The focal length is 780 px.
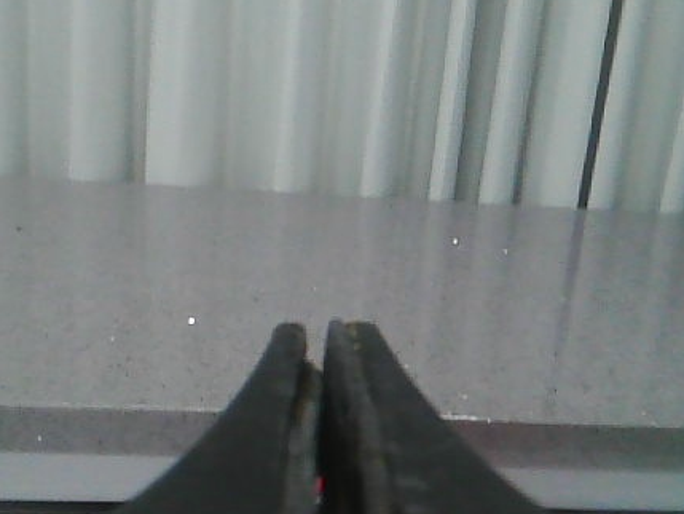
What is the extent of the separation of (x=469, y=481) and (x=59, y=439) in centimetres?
56.9

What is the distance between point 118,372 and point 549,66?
83.6 centimetres

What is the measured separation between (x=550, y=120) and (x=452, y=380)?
668mm

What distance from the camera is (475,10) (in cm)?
114.4

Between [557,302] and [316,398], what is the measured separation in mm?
773

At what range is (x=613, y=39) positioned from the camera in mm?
1181

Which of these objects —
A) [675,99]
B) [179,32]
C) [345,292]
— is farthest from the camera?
[675,99]

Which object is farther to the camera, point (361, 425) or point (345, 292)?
point (345, 292)

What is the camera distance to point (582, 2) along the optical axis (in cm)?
114.0

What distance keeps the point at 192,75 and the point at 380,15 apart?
289 millimetres

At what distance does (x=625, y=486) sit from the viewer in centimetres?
65.3

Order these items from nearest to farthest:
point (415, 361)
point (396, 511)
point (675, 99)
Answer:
1. point (396, 511)
2. point (415, 361)
3. point (675, 99)

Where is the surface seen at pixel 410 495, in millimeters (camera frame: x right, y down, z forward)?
(6, 22, 74)

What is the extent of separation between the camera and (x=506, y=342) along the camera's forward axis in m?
0.742

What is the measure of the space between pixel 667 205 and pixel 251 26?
0.711 m

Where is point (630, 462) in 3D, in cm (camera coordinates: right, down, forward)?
(22.5, 15.9, 63.2)

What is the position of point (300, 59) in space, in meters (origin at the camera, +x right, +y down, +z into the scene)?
(-0.061, -0.290, 1.132)

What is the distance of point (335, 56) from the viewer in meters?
1.170

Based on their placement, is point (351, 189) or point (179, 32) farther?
point (351, 189)

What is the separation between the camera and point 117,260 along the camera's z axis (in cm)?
86.0

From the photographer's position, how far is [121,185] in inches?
45.84

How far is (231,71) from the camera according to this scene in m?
1.161

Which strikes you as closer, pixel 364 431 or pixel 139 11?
pixel 364 431
